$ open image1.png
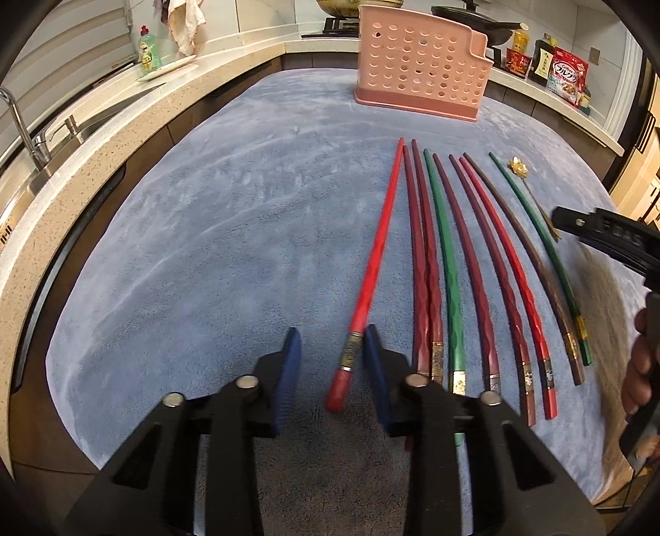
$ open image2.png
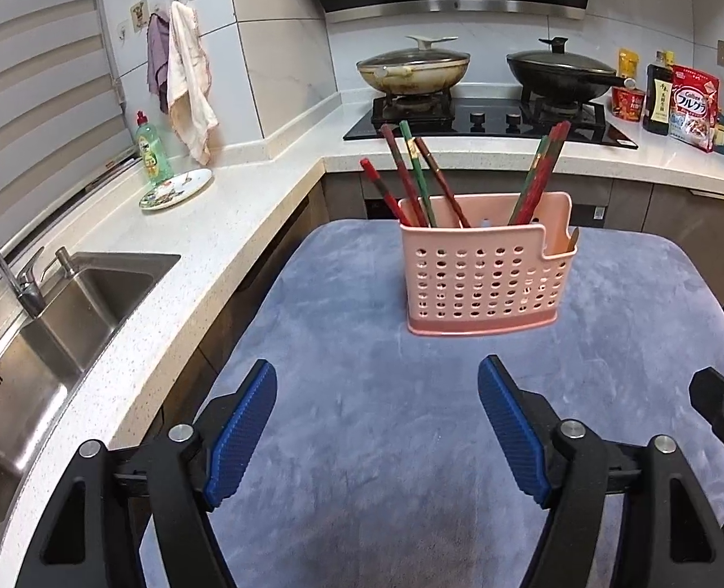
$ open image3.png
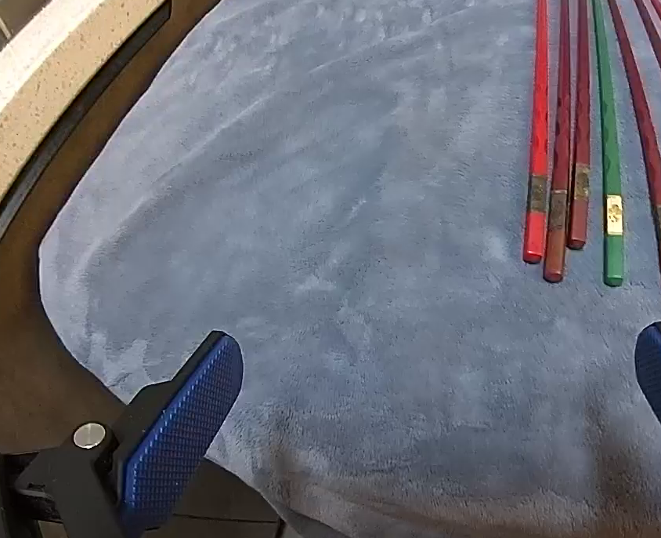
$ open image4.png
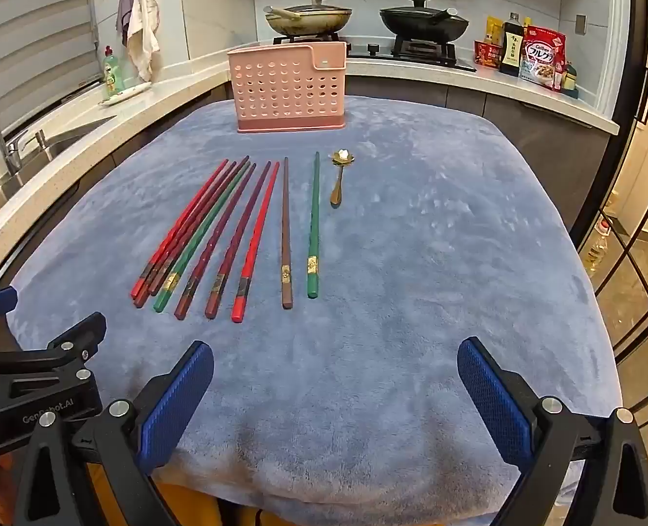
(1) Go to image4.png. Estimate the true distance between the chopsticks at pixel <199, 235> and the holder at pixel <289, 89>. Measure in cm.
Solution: 28.6cm
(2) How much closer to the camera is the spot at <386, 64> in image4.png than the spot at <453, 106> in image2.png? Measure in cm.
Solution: 23.4cm
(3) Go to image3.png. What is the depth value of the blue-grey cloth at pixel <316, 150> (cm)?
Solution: 23.2cm
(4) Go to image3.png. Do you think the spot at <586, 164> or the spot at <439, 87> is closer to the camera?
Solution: the spot at <586, 164>
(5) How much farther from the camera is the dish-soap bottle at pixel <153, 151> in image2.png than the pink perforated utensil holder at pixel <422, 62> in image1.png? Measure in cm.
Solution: 55.6cm
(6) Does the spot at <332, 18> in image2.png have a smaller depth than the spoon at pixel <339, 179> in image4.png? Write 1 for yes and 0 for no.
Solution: 0
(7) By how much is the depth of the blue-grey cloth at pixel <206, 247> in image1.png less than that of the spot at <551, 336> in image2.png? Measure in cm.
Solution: 20.9cm
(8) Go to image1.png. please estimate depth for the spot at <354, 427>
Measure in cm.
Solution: 9.9cm
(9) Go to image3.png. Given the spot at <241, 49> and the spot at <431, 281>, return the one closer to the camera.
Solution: the spot at <431, 281>
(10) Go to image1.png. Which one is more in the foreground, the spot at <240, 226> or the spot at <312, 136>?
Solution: the spot at <240, 226>
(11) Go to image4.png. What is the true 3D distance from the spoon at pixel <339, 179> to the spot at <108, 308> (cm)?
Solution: 28.6cm
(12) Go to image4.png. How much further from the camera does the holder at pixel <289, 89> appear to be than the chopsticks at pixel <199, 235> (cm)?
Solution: 13.4cm
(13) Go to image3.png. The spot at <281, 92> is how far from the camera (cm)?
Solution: 26.2cm
